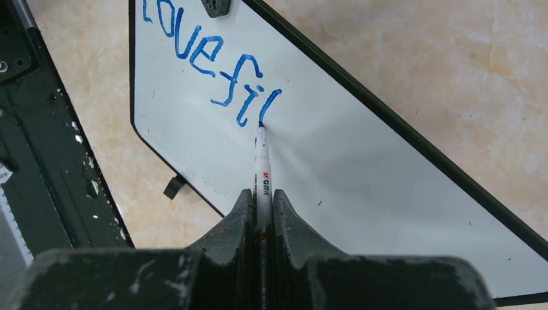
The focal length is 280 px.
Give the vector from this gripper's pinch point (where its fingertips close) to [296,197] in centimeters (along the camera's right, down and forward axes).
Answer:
(2.1, 1.0, 5.9)

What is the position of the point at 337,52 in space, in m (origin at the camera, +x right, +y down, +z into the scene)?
(0.070, -0.115, 0.308)

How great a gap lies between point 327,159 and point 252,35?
8.3 centimetres

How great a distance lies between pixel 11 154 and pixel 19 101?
6.4 centimetres

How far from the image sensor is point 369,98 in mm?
134

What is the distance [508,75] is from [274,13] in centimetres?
29.6

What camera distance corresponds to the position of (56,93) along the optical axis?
0.333 m

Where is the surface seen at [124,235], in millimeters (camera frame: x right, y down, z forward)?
(-179, 94, 331)

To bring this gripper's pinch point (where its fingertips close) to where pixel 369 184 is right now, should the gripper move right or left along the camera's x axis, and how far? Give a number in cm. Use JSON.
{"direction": "right", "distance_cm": 6.0}

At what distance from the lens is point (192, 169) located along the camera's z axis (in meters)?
0.278

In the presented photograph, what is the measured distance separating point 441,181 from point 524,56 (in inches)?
10.60

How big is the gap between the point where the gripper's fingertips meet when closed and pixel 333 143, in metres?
0.049

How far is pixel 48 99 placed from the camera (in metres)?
0.333

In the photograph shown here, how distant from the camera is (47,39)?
333 millimetres

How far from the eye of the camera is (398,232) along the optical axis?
0.170 metres

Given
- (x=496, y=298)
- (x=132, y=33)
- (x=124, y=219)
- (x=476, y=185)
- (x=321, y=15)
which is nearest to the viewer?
(x=476, y=185)

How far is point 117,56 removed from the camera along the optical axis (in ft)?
1.072

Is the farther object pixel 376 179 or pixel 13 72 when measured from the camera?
pixel 13 72

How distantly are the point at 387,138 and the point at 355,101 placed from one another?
0.025m

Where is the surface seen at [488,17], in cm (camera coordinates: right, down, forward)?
(23.0, -14.9, 29.5)

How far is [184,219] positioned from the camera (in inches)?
12.81

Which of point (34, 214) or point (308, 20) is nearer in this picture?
point (308, 20)

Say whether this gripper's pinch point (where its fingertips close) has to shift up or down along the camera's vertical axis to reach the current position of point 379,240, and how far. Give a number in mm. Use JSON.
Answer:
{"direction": "down", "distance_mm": 34}

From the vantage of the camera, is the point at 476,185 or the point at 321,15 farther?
the point at 321,15

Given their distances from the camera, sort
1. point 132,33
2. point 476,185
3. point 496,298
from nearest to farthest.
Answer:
point 476,185, point 496,298, point 132,33

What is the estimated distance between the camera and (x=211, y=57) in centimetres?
17.7

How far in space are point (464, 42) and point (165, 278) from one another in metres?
0.370
